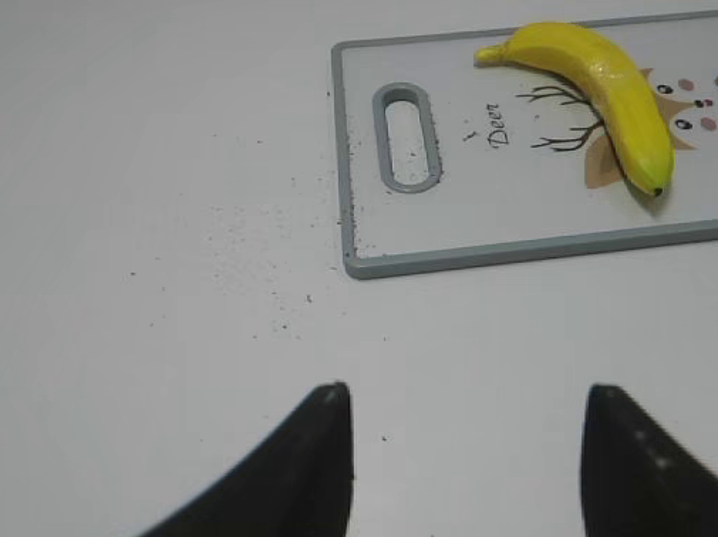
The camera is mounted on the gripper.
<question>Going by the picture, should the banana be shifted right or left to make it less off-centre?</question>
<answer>left</answer>
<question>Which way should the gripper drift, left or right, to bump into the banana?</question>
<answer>right</answer>
